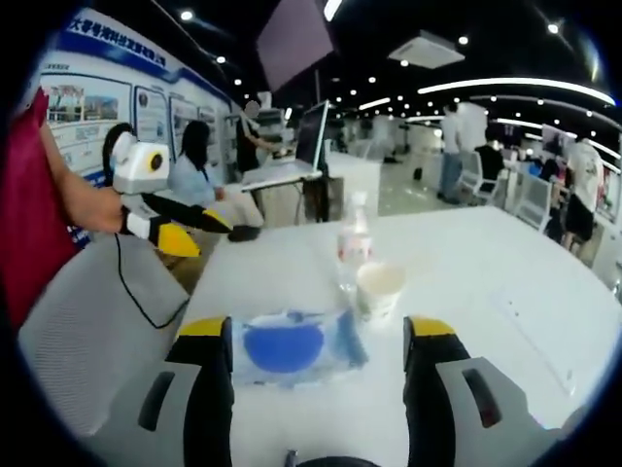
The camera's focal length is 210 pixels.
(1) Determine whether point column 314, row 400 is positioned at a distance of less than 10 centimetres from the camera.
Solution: No
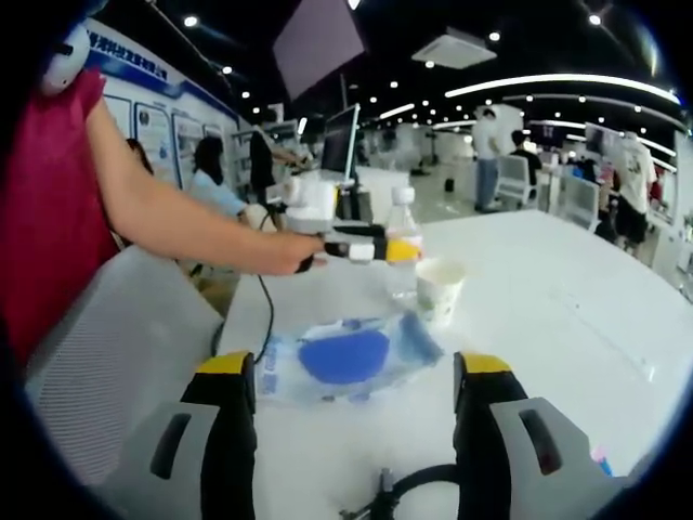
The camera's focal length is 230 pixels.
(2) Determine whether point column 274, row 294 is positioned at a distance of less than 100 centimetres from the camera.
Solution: Yes
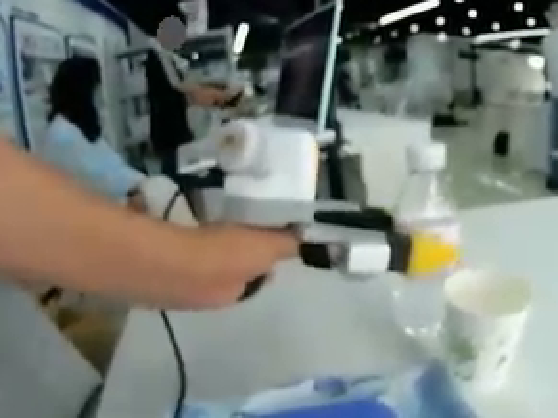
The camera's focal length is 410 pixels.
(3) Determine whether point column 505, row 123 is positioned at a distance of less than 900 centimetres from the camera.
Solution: Yes
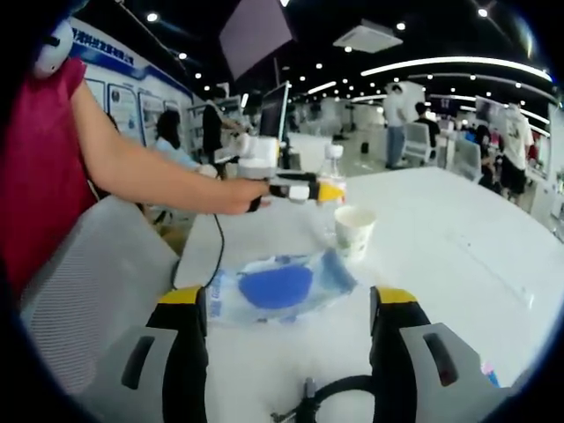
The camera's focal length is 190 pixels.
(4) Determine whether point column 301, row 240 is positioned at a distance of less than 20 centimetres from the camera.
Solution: No
